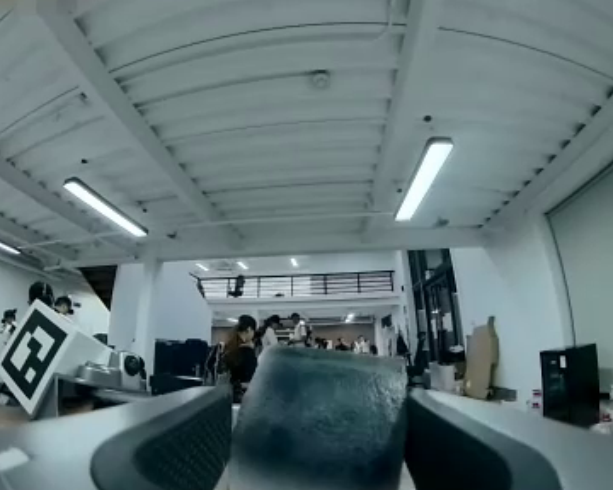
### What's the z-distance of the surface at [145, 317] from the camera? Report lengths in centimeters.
365.9 cm

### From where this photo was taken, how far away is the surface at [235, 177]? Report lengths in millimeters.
2600 mm

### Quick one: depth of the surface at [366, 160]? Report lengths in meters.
2.375 m

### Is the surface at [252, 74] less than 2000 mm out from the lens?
Yes

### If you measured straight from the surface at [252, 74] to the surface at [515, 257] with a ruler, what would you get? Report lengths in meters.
3.815 m

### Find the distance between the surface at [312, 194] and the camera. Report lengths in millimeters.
2940 mm

